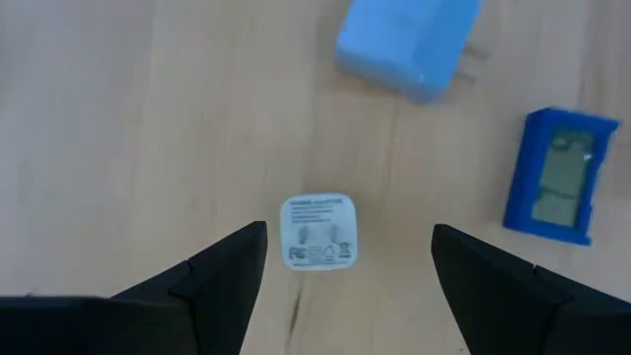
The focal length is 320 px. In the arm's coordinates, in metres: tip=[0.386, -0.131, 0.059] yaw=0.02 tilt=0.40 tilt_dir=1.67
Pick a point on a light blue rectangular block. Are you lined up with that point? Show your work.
Light blue rectangular block: at (401, 38)
Spot straight below the gripper: (344, 228)
Gap right in the image ≈ 0.027 m
Gap up in the image ≈ 0.085 m
Image right, in the arm's axes = (cos(yaw), sin(yaw)) = (cos(0.02), sin(0.02)) = (1.000, 0.020)
Image up, in the arm's axes = (-sin(yaw), cos(yaw)) = (-0.020, 1.000)
Move = gap right × image right + gap up × image up = 0.027 × (1.000, 0.020) + 0.085 × (-0.020, 1.000) = (0.025, 0.086) m
New position = tip + move = (0.386, -0.131) + (0.025, 0.086) = (0.411, -0.045) m
Length of the move = √(0.025² + 0.086²) = 0.090 m
Lined up (within 0.02 m)? 0.090 ≥ 0.02, so no
